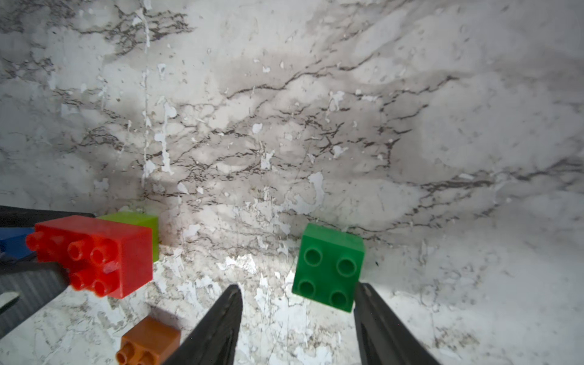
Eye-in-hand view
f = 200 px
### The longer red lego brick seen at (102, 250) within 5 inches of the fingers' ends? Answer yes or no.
Yes.

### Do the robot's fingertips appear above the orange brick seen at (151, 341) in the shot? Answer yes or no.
Yes.

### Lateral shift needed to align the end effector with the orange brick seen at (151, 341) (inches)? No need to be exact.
Left by 4 inches.

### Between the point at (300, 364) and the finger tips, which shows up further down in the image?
The point at (300, 364) is further down in the image.

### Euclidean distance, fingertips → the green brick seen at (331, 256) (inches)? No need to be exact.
About 1 inch.

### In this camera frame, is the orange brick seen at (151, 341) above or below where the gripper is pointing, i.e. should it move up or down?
Down.

